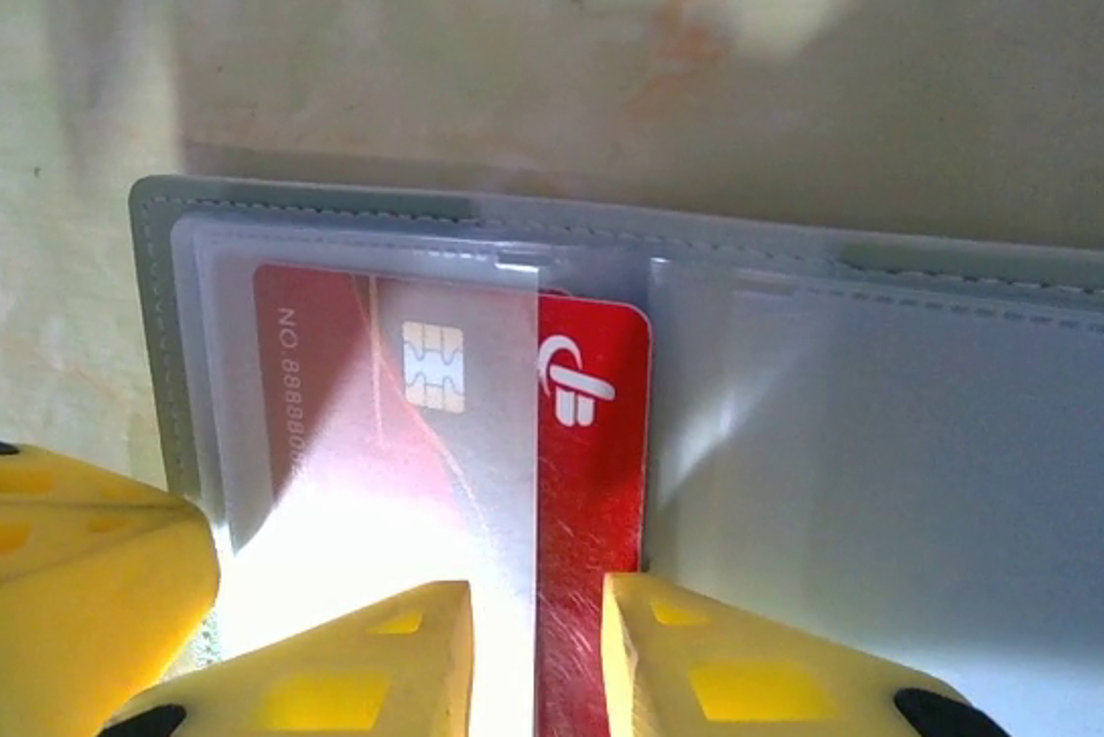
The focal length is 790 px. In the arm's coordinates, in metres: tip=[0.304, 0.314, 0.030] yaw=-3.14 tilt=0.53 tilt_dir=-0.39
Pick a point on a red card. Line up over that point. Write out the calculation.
Red card: pixel (591, 360)
Spot straight below the gripper: (559, 590)
Error right in the picture: about 0.005 m
Error up in the picture: about 0.031 m
Picture right, in the arm's axes = (cos(yaw), sin(yaw)) = (cos(-3.14), sin(-3.14)) = (-1.000, -0.002)
Picture up, in the arm's axes = (-sin(yaw), cos(yaw)) = (0.002, -1.000)
Move = error right * picture right + error up * picture up = 0.005 * (-1.000, -0.002) + 0.031 * (0.002, -1.000) = (-0.005, -0.031) m
Target = tip + move = (0.304, 0.314) + (-0.005, -0.031) = (0.299, 0.283) m
Length of the move = sqrt((-0.005)^2 + (-0.031)^2) = 0.031 m
Lined up to begin with (within 0.02 m)? 0.031 >= 0.02, so no
